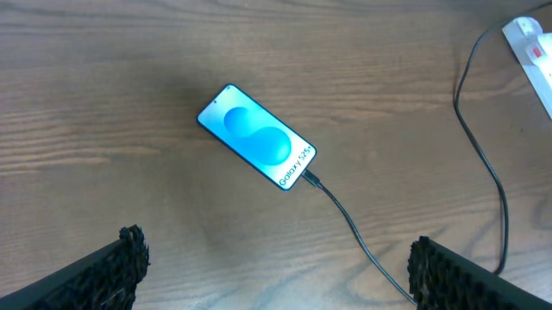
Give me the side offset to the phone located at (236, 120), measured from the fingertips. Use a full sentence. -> To line the gripper up with the phone located at (236, 120), it needs to move 5.6 centimetres left.
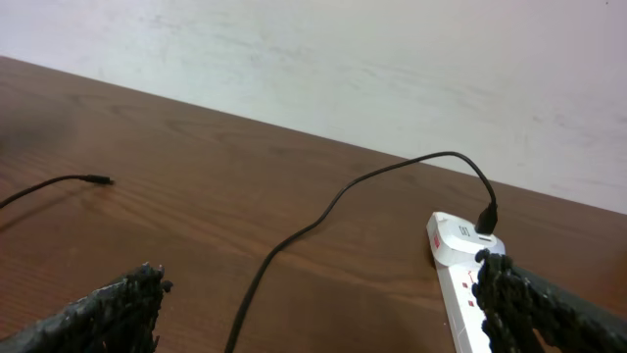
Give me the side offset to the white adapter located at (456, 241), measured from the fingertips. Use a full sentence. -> To line the gripper up with the white adapter located at (456, 241), it needs to move 14.9 centimetres right.
